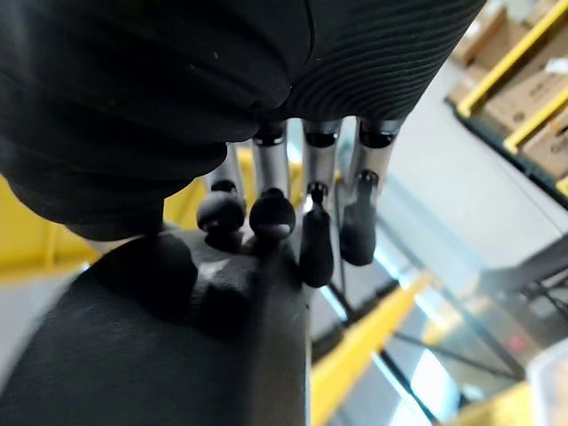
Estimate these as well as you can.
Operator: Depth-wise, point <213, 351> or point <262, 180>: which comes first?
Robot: Point <213, 351> and point <262, 180> differ in depth, and the closer of them is point <213, 351>.
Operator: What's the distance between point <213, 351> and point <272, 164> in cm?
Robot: The distance separating point <213, 351> and point <272, 164> is roughly 8.6 centimetres.
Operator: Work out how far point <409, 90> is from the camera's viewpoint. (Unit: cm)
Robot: The range from the camera to point <409, 90> is 8.1 centimetres.
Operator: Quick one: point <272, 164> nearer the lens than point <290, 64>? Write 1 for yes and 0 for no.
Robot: 0
